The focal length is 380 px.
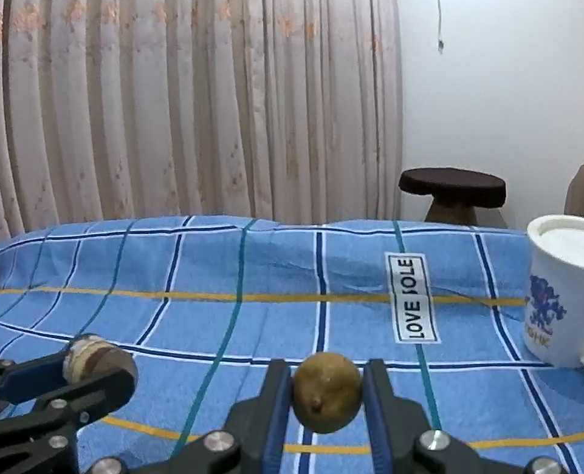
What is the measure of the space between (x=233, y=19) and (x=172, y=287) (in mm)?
1325

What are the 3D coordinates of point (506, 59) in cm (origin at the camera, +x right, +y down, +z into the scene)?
(130.7, -117.2, 187.3)

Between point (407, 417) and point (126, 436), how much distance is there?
0.631ft

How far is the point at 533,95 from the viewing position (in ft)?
6.03

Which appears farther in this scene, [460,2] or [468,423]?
[460,2]

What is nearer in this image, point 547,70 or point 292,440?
point 292,440

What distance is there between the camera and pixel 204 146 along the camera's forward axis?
1.42 meters

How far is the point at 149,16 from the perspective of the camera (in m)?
1.09

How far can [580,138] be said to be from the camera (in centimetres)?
170.8

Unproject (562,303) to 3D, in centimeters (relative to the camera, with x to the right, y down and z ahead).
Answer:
(18.4, 4.1, 20.3)

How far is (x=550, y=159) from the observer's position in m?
1.88

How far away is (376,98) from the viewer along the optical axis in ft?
7.22

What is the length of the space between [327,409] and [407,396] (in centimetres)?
13.1

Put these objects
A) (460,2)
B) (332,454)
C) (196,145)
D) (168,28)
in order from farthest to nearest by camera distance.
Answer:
(460,2)
(196,145)
(168,28)
(332,454)

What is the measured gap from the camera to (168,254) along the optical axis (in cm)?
38.4

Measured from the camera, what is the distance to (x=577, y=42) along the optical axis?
59.65 inches

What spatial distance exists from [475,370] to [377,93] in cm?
224.6

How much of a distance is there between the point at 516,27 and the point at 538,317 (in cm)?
238.6

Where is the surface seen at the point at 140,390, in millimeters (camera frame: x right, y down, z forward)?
(-111, 106, 235)

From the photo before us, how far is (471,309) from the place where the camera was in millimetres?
295

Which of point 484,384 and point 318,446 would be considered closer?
point 318,446

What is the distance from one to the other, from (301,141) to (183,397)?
1.67m

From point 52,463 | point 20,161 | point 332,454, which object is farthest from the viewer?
point 20,161
